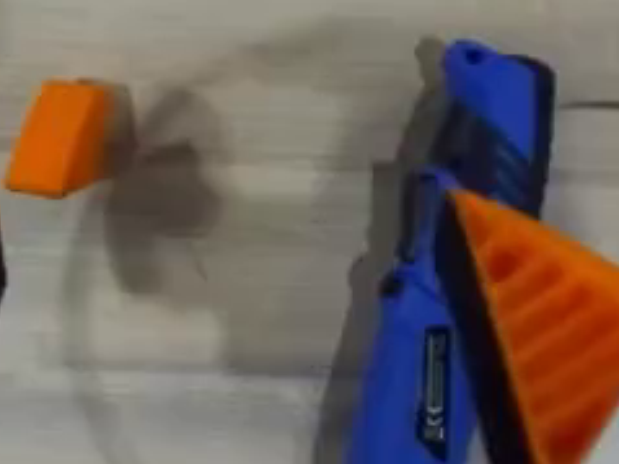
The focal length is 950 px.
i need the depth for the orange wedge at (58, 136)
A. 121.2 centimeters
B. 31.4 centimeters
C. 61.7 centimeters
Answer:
B
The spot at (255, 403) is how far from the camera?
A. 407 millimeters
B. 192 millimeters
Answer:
A
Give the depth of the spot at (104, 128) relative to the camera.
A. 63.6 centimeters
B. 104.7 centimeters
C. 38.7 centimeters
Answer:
C
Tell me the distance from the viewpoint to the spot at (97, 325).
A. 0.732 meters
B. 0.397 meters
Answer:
B
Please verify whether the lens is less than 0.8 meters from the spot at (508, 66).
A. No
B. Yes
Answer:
B
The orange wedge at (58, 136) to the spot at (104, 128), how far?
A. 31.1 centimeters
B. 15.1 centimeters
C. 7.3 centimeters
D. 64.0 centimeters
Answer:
C
